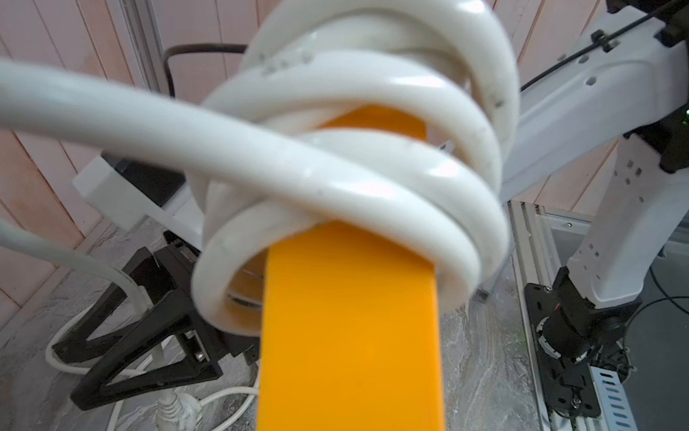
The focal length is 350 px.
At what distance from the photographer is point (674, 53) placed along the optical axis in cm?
21.0

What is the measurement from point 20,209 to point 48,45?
0.694ft

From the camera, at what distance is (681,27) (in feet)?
0.691

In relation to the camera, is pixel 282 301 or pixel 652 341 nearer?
pixel 282 301

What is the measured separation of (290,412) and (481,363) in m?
0.497

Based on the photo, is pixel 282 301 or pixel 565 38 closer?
pixel 282 301

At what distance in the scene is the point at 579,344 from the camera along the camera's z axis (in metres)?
0.450

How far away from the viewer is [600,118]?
0.232 m

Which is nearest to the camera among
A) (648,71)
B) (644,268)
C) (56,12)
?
(648,71)

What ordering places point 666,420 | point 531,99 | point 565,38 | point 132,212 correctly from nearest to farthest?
1. point 132,212
2. point 531,99
3. point 666,420
4. point 565,38

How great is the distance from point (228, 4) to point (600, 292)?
661 millimetres

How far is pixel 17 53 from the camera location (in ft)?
1.513

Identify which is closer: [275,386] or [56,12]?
[275,386]

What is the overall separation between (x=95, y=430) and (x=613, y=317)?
2.002 feet

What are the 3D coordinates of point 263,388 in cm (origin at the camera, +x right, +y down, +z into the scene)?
(-1.3, 2.6, 5.3)

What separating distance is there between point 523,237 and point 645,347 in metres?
0.242

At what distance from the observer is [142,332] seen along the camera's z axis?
0.654ft

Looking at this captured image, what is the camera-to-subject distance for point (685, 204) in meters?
0.291

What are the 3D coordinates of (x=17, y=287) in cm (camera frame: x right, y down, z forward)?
(-45.3, 9.5, 47.9)

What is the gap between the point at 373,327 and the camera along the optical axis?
0.183 ft

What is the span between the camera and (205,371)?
0.195m

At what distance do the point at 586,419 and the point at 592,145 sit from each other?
0.380m

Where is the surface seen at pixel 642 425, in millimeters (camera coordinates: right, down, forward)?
(394, 260, 432)
